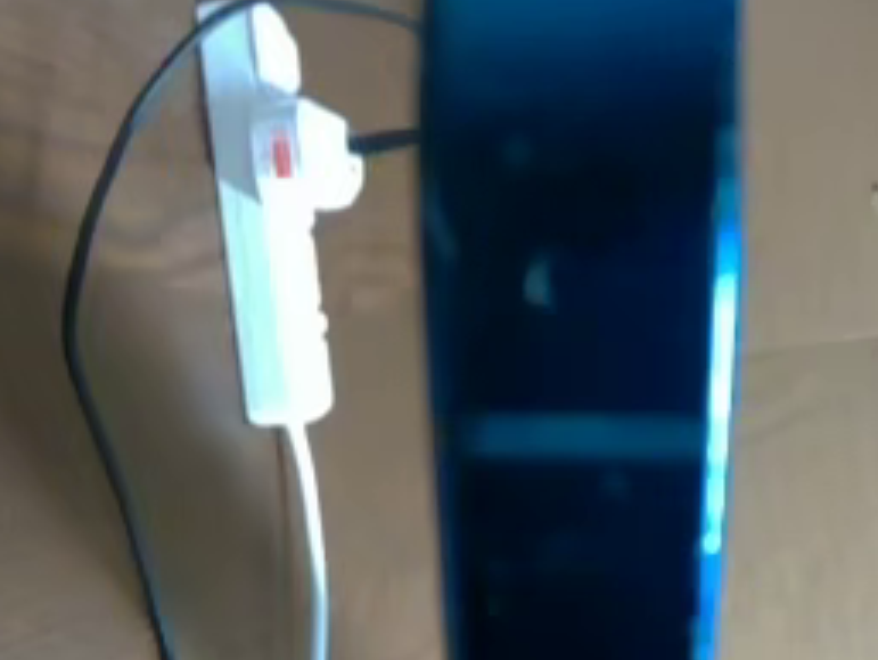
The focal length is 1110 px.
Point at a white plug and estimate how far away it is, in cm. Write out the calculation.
Pixel: (292, 172)
Edge pixels: (265, 4), (319, 415)
Size in the image = √((319 - 265)² + (415 - 4)²) = 415 px
Actual size ≈ 20.4 cm
Distance from the camera = focal length · actual size / size in the image = 1110 · 20.4 / 415 = 54.6 cm
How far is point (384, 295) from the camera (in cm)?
77.6
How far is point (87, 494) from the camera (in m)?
0.399
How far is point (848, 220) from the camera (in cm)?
90.2
